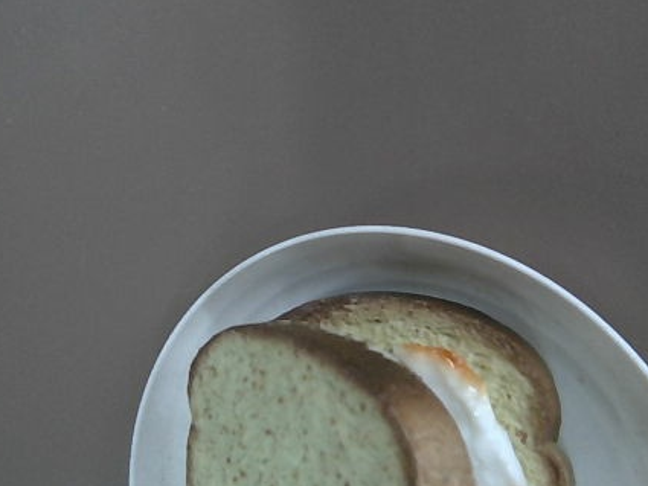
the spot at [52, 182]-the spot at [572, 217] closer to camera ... the spot at [572, 217]
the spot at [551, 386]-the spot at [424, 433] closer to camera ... the spot at [424, 433]
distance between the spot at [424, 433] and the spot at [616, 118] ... 11.6 centimeters
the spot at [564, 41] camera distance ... 20.9 centimeters
